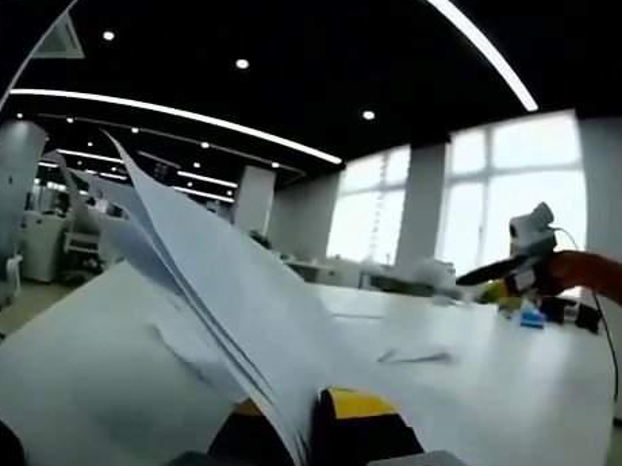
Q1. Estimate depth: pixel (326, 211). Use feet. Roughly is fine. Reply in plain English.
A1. About 18 feet from the camera.

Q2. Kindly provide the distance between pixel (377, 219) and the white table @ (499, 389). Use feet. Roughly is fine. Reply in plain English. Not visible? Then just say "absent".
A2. Around 13 feet.

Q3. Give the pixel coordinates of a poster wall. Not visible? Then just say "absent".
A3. absent

